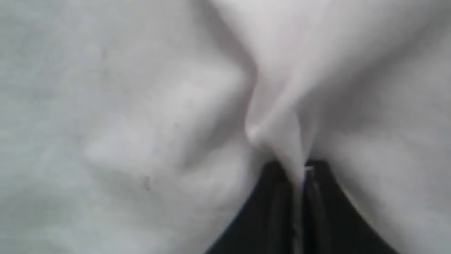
Would a 0.025 meters advance of the TCP along its approach vector fall short of the fabric at (202,27)? Answer in JSON. Answer: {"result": false}
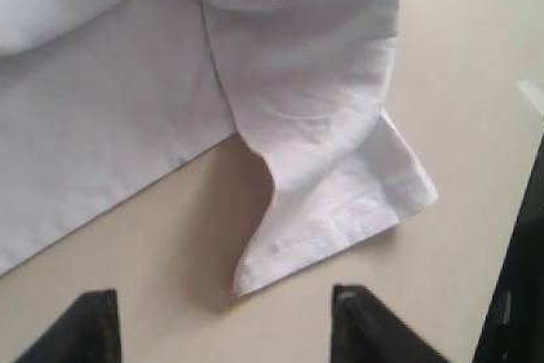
Would a 0.42 meters advance of the TCP along its approach vector fall short of the fabric at (22,51)? Answer in JSON. Answer: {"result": false}
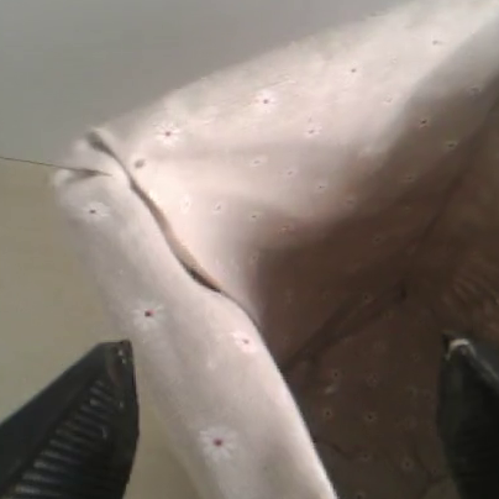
Would a 0.2 meters advance of the TCP along its approach vector fall short of the fabric at (451,161)? Answer in JSON. Answer: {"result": true}
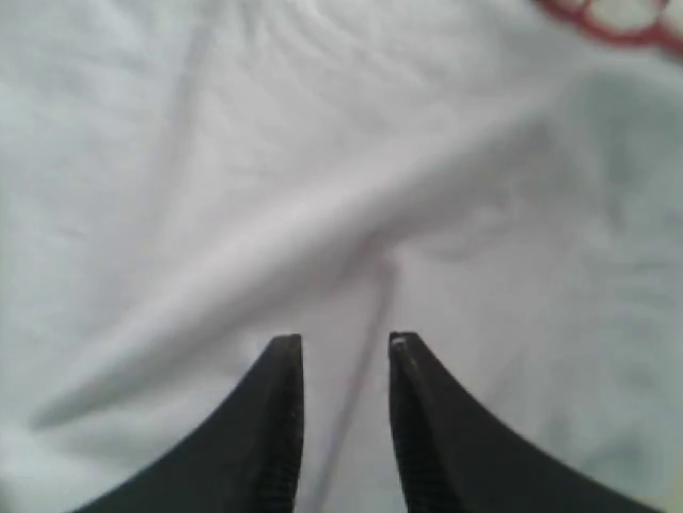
Would a 0.05 meters advance of the TCP along its approach vector fall short of the fabric at (233,173)? Answer in JSON. Answer: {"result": true}
